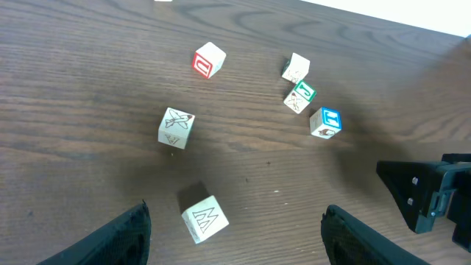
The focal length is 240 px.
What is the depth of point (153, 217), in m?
0.226
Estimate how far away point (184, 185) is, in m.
0.250
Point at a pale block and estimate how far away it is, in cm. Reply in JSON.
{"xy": [203, 216], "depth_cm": 21.2}
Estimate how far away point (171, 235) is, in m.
0.224
